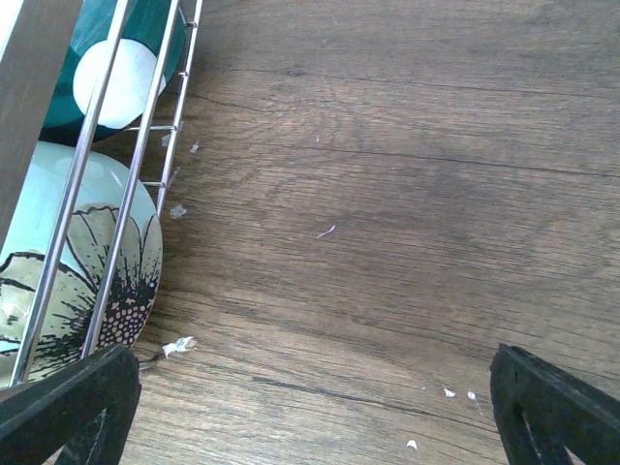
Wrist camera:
Estimate the depth separation of point (261, 245) relative to point (375, 411).
29 millimeters

Depth of point (405, 249) minus depth of point (74, 284)?
41 millimeters

Depth estimate for point (409, 382), please.
154 millimeters

If I drew a straight line from point (74, 284) to point (375, 411), how long would it be?
123 millimeters

How far from the camera would you say point (529, 336) is?
150 millimeters

Estimate depth: point (235, 57).
216 millimeters

